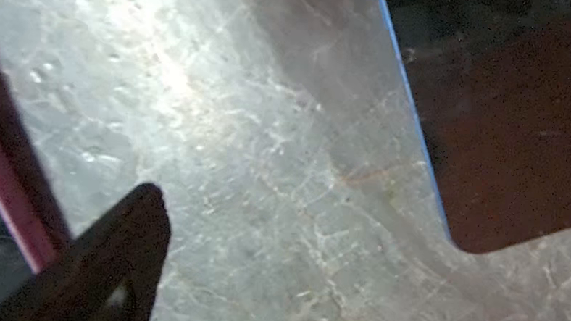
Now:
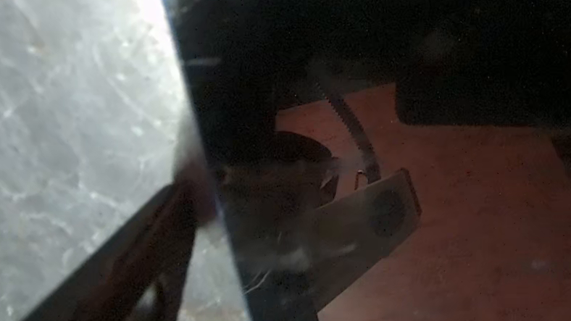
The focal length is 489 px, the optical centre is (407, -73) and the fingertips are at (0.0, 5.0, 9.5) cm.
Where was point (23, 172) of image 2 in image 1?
[227, 77]
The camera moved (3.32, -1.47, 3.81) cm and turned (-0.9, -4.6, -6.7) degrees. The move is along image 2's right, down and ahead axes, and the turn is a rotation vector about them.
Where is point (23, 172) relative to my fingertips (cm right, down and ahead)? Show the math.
In image 1: (227, 77)
Lens distortion: small
Corrected for the turn = (227, 77) rotated by (0.9, 4.6, 6.7) degrees = (256, 46)
Shift in x = 256 − 23 = 233 px
Pixels from centre = 256 − 407 = -151 px
Depth = (focal length × move right − pixels from centre × move ahead) / shift = (489 × 3.32 − (-151) × 3.81) / 233 = (1623.48 − (-575.31)) / 233 = 2198.79 / 233 = 9.4 cm
Right of the camera ≈ -7.4 cm
Down from the camera ≈ 4.4 cm
Offset = (right, down, depth) − fingertips = (-7.4, 4.4, 9.4) − (0.0, 5.0, 9.5) = (-7.4, -0.6, -0.1) cm
Would closing now pinch that exact spot? no
